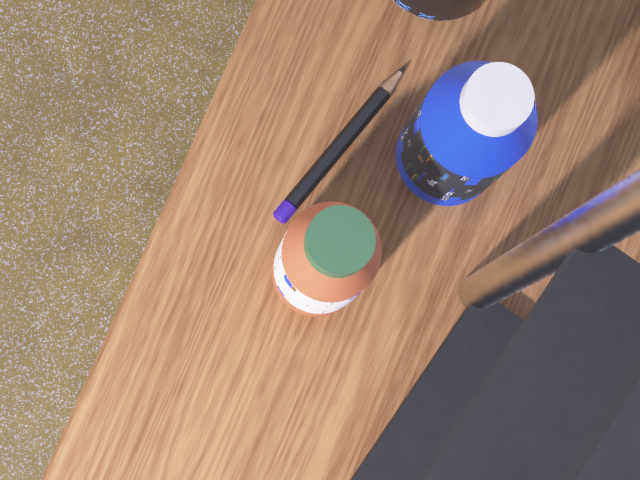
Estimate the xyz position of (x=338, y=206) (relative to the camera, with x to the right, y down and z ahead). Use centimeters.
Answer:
(0.8, -1.4, 62.9)

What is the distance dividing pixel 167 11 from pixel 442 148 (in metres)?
0.978

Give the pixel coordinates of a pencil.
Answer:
(336, 149)

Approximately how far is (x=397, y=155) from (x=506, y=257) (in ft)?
0.406

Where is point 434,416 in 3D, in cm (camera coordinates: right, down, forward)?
(5.6, 8.6, 71.5)

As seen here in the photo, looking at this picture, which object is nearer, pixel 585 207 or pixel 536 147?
pixel 585 207

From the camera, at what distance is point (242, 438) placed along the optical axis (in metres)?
0.716

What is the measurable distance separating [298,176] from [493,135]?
0.136 metres

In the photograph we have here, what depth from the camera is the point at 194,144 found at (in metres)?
0.737

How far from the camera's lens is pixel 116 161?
1557 mm

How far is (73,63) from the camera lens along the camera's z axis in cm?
156.8

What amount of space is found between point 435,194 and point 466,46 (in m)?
0.088

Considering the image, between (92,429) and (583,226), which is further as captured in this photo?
(92,429)

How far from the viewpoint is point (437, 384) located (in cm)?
71.8

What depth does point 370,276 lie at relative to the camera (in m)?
0.655

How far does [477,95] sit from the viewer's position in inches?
24.64

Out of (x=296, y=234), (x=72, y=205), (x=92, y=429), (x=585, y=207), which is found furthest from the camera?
(x=72, y=205)

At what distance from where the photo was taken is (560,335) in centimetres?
53.1
